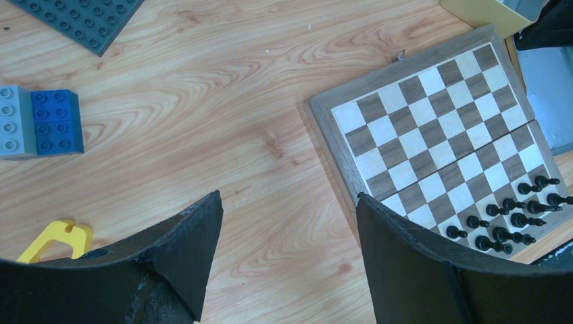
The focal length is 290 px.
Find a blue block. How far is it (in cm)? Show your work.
Pixel: (58, 134)
Edge pixels: (58, 122), (60, 153)
Size in the image = √((60 - 58)² + (153 - 122)²) = 31 px
Real size ≈ 3.1 cm
Distance from the camera = focal length × real size / size in the image = 290 × 3.1 / 31 = 29.0 cm
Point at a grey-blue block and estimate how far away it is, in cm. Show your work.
Pixel: (17, 118)
Edge pixels: (18, 86), (18, 157)
Size in the image = 157 - 86 = 71 px
Real size ≈ 6.6 cm
Distance from the camera = focal length × real size / size in the image = 290 × 6.6 / 71 = 27.0 cm
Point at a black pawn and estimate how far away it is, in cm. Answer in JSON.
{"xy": [484, 244], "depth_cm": 36.1}
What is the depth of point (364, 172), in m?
0.340
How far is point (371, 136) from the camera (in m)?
0.345
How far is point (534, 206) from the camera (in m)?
0.377
